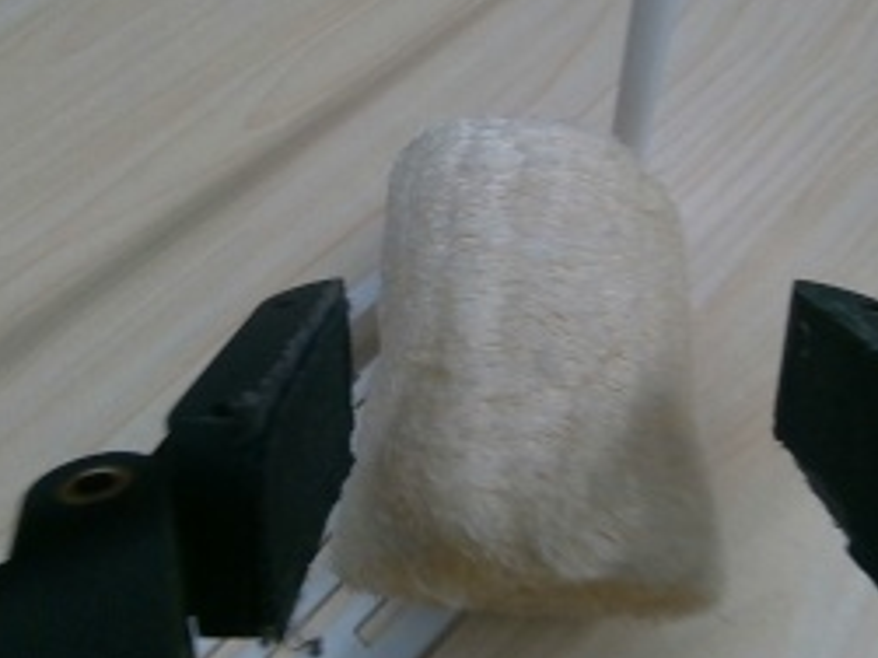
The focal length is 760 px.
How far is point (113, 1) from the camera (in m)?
0.247
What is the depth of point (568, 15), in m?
0.242
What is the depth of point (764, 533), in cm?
16.3
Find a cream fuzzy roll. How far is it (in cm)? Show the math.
Position in the image: (529, 376)
Edge pixels: (526, 120), (526, 614)
Size in the image = 614 - 120 = 494 px
True size ~ 8.1 cm
Distance from the camera = focal length * true size / size in the image = 760 * 8.1 / 494 = 12.5 cm
